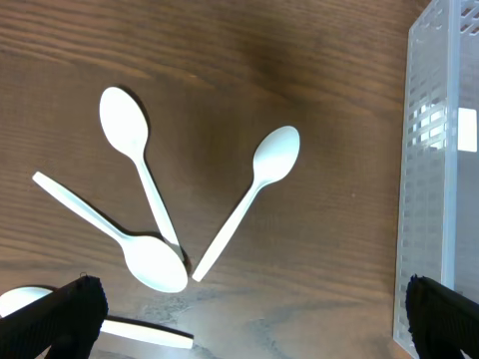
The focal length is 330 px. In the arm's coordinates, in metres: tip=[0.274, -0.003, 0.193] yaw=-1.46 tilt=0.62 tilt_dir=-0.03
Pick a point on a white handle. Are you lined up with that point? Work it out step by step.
White handle: at (228, 228)
Where the gripper would land, going straight down: (227, 251)
Gap right in the image: about 0.000 m
Gap up in the image: about 0.020 m
Image right, in the arm's axes = (cos(yaw), sin(yaw)) = (cos(-1.46), sin(-1.46)) = (0.111, -0.994)
Image up, in the arm's axes = (-sin(yaw), cos(yaw)) = (0.994, 0.111)
Move = gap right * image right + gap up * image up = 0.000 * (0.111, -0.994) + 0.020 * (0.994, 0.111) = (0.020, 0.002) m
Target = tip + move = (0.274, -0.003) + (0.020, 0.002) = (0.294, -0.001) m
Distance to move = sqrt(0.020^2 + 0.002^2) = 0.02010 m
Lined up (within 0.02 m)? 0.02010 >= 0.02, so no
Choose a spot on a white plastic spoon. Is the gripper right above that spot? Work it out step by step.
White plastic spoon: at (276, 151)
Where the gripper would land, going straight down: (227, 251)
Gap right in the image: about 0.046 m
Gap up in the image: about 0.094 m
Image right, in the arm's axes = (cos(yaw), sin(yaw)) = (cos(-1.46), sin(-1.46)) = (0.111, -0.994)
Image up, in the arm's axes = (-sin(yaw), cos(yaw)) = (0.994, 0.111)
Move = gap right * image right + gap up * image up = 0.046 * (0.111, -0.994) + 0.094 * (0.994, 0.111) = (0.099, -0.035) m
Target = tip + move = (0.274, -0.003) + (0.099, -0.035) = (0.373, -0.038) m
Distance to move = sqrt(0.099^2 + (-0.035)^2) = 0.105 m
Lined up (within 0.02 m)? 0.105 >= 0.02, so no
